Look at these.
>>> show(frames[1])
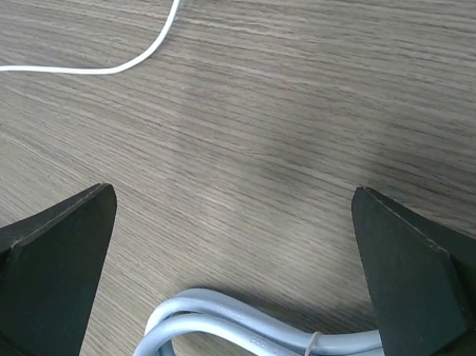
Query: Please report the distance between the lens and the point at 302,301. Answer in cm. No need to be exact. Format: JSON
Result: {"result_cm": 18}
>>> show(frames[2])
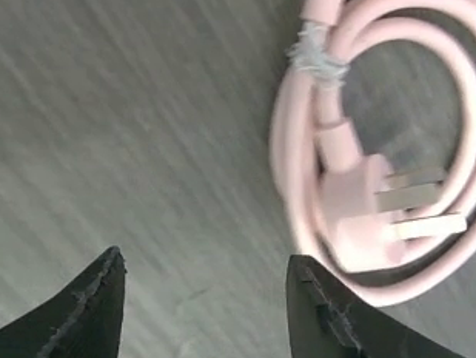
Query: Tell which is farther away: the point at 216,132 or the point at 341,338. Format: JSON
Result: {"result": "point at 216,132"}
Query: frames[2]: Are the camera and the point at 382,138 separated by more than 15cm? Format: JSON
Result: {"result": true}
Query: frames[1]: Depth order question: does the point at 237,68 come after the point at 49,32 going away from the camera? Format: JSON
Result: {"result": false}
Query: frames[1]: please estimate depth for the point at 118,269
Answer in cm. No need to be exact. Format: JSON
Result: {"result_cm": 25}
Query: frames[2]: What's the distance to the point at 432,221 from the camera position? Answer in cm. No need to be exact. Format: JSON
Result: {"result_cm": 21}
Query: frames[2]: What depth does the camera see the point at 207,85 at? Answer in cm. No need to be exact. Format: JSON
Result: {"result_cm": 19}
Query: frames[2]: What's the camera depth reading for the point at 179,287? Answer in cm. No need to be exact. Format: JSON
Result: {"result_cm": 20}
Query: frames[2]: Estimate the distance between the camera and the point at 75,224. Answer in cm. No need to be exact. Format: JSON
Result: {"result_cm": 18}
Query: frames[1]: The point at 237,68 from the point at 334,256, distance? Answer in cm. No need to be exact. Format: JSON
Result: {"result_cm": 9}
